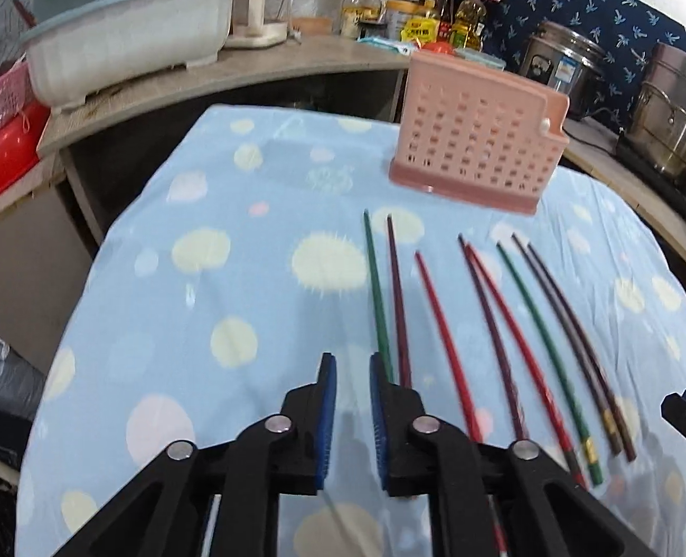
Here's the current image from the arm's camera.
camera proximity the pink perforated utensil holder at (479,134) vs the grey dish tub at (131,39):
The pink perforated utensil holder.
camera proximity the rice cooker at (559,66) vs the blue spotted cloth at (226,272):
The blue spotted cloth.
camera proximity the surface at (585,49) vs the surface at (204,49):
The surface at (204,49).
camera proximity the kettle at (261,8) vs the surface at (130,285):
The surface at (130,285).
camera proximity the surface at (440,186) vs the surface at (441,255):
The surface at (441,255).
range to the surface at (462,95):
258 mm.
